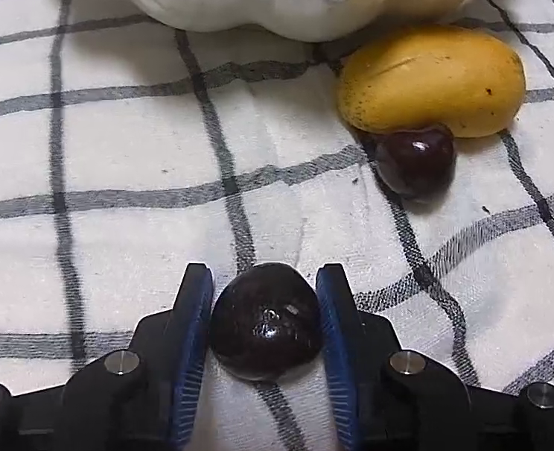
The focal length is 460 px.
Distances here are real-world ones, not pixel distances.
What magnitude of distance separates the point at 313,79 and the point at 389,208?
6.6cm

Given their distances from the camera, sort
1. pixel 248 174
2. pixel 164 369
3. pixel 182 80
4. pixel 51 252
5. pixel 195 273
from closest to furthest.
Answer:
pixel 164 369 < pixel 195 273 < pixel 51 252 < pixel 248 174 < pixel 182 80

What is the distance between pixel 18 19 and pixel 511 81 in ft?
0.781

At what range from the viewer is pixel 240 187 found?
0.156 meters

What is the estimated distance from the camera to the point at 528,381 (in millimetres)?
123

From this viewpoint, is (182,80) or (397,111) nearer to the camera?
(397,111)

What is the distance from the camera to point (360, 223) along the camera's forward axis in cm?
15.1

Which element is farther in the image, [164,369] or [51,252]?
[51,252]

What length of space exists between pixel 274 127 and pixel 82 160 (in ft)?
0.240

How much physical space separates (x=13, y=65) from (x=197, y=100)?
0.314ft

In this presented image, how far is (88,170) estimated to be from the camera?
15.5 cm

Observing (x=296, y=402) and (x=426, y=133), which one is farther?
(x=426, y=133)

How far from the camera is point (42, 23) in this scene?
0.196m

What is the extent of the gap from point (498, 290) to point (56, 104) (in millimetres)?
182

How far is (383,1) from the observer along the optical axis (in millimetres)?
141

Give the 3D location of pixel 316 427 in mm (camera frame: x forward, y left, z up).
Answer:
(116, -11, -55)

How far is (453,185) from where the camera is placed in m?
0.159

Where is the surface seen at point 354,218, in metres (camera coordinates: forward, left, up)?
(0.151, -0.026, 0.002)

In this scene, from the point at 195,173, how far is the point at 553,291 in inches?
5.27

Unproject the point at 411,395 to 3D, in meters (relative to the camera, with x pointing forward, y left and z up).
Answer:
(0.071, -0.022, -0.029)

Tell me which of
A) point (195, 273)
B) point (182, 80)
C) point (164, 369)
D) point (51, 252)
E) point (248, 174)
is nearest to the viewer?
point (164, 369)

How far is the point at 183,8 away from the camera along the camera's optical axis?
14.5 centimetres

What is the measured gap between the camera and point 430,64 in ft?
0.485
